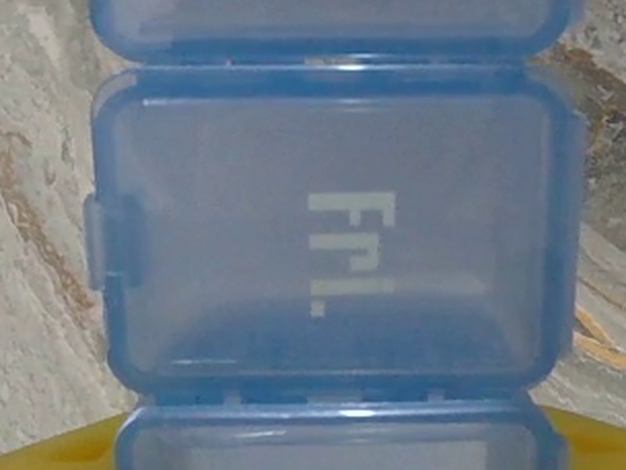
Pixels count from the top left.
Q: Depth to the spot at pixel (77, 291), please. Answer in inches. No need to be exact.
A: 9 inches
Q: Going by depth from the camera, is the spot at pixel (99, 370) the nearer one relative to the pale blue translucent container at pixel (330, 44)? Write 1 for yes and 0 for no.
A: 0
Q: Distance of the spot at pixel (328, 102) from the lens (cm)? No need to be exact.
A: 6 centimeters
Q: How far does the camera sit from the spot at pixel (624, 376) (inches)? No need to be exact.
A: 6 inches
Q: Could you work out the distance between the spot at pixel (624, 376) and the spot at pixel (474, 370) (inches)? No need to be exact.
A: 4 inches
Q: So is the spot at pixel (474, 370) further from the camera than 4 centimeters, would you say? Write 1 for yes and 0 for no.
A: 1
